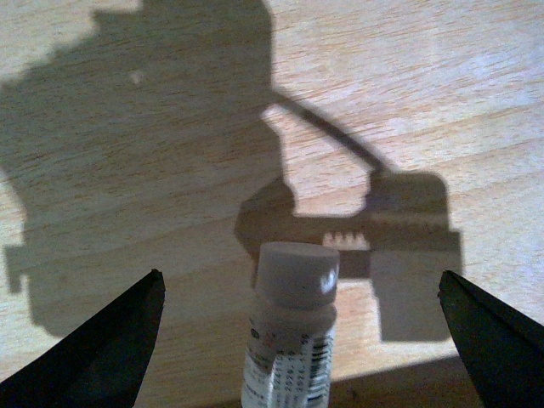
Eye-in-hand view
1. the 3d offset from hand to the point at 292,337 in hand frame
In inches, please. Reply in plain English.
About 0.1 inches to the left, 0.5 inches down and 0.3 inches back.
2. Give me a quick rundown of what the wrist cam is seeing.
A small white capped container with a printed label and barcode sits near the bottom center, over a light wood-grain surface. Dark gripper fingers come in from the lower left and lower right. Large shadows, apparently from the gripper and arm, fall across the wood.
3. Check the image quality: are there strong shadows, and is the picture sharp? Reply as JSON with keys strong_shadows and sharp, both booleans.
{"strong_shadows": true, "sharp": false}
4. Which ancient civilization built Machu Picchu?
The Inca
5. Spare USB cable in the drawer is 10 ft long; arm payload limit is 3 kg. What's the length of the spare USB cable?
The spare USB cable is 10 ft long.
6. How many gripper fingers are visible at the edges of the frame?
Two gripper fingers are visible.
